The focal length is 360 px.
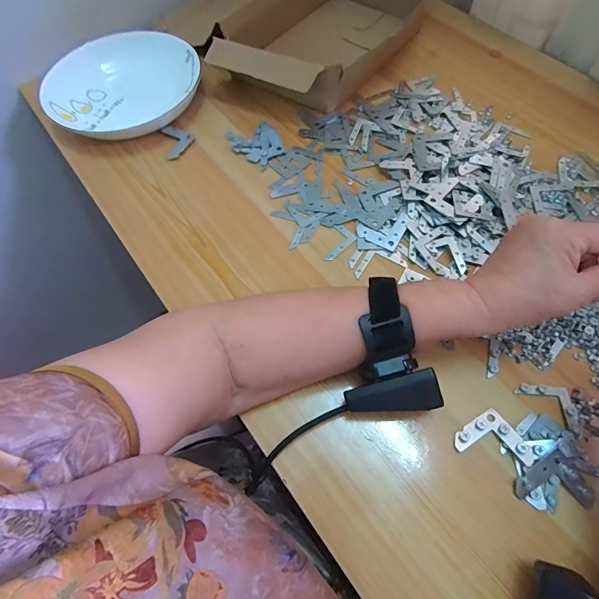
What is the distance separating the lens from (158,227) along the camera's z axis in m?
0.434

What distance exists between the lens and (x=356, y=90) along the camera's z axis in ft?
1.569

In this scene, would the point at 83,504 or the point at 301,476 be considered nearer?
the point at 83,504

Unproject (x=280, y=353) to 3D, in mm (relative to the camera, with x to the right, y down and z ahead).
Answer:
(-14, 38, 260)

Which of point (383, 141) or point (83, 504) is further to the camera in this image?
point (383, 141)

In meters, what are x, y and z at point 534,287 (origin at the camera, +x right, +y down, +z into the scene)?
(0.155, -0.008, 0.233)

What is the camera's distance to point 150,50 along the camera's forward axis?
52.1 cm

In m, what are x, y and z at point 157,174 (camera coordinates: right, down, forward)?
(-0.176, -0.155, 0.454)

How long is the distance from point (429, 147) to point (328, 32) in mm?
298

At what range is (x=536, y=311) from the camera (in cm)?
23.6

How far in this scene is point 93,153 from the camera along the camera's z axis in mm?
490

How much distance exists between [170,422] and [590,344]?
34.3 cm

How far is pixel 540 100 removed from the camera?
1.532 feet

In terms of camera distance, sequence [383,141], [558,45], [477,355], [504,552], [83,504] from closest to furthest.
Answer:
[83,504] → [504,552] → [477,355] → [383,141] → [558,45]

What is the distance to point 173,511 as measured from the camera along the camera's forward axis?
0.555 feet

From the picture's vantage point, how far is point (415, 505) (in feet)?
0.884

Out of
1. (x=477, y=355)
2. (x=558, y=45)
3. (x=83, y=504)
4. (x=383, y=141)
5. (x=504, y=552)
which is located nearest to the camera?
(x=83, y=504)

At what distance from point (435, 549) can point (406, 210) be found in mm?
297

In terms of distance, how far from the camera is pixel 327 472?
0.287m

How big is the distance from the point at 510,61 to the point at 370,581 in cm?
64.2

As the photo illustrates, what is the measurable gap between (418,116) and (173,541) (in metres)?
0.491

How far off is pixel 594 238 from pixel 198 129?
1.490ft
